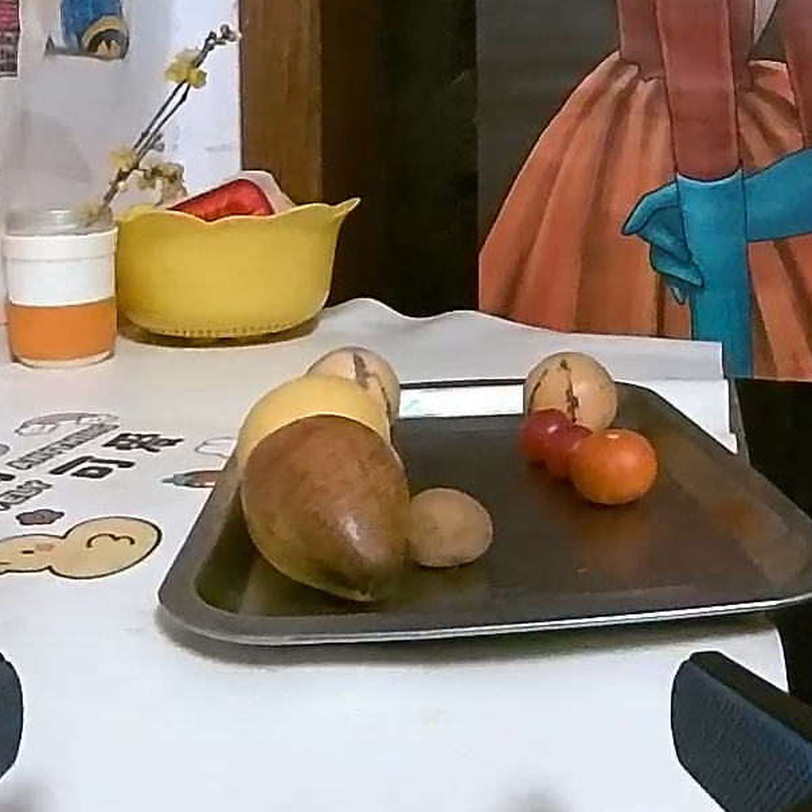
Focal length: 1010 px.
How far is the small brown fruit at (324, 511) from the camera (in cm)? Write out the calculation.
Actual size ≈ 5.3 cm
Opposite edges: (313, 588), (338, 416)
Apparent size = sqrt((338 - 313)^2 + (588 - 416)^2) = 174 px
Depth = focal length * actual size / apparent size = 1010 * 5.3 / 174 = 30.8 cm
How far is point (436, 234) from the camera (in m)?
1.09
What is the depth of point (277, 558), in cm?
30.2
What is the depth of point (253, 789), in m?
0.21
